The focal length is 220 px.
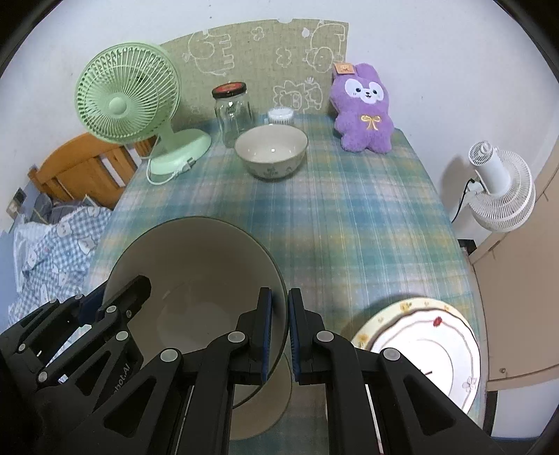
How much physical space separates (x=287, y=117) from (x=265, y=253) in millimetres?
366

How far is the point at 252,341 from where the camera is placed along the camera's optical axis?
0.075m

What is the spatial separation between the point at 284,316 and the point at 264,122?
1.680 feet

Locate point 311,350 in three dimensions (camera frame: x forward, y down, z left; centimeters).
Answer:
(7.2, 4.1, -1.2)

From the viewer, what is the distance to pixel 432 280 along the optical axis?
25.9cm

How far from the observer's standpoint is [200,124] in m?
0.518

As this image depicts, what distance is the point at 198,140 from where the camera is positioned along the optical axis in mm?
455

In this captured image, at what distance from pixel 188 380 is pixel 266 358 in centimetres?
3.1

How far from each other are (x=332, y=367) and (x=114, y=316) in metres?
0.112

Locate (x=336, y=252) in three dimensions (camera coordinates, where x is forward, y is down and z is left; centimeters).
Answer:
(29.8, 1.8, -8.3)

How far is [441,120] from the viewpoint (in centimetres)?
42.6

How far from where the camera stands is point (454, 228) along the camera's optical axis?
0.881m

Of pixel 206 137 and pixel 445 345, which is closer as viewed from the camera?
pixel 445 345

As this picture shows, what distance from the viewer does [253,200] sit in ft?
1.184

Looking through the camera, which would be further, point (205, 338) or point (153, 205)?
point (153, 205)

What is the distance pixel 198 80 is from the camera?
40.7 cm

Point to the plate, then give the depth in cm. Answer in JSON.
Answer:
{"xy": [423, 347], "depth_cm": 19.0}

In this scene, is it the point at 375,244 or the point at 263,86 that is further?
the point at 263,86
